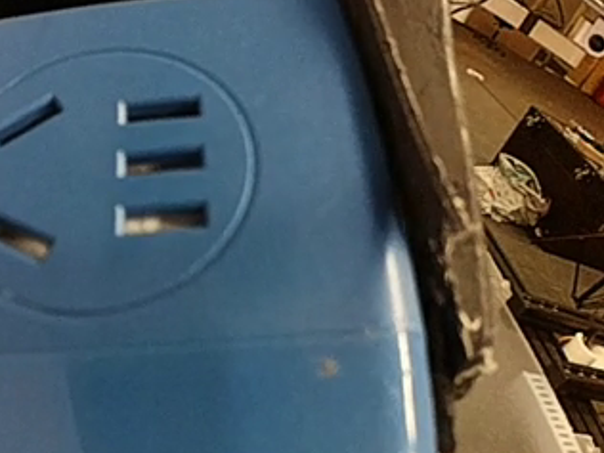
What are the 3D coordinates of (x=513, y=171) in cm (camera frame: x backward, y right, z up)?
(-364.9, 121.3, 33.4)

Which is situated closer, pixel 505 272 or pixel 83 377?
pixel 83 377

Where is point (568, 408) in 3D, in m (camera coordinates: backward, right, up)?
(-0.714, 0.321, -0.199)

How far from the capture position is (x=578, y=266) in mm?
3568

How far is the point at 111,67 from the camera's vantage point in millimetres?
67

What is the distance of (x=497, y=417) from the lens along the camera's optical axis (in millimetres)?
621

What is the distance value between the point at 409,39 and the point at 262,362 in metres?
0.038

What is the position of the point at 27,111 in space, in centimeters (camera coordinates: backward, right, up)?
(-6.4, -2.8, 1.3)

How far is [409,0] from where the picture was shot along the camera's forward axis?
0.070m

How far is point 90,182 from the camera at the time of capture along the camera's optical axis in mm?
60

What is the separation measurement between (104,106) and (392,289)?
3.4 cm

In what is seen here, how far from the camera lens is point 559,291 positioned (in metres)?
3.210

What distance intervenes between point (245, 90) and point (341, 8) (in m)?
0.017

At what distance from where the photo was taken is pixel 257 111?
64mm

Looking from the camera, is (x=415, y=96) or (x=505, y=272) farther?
(x=505, y=272)

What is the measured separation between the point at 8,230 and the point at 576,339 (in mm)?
855

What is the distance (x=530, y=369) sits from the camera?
2.392 ft

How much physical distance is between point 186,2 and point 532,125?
3939mm

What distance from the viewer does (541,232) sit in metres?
3.533

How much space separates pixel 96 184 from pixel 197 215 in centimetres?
1.0
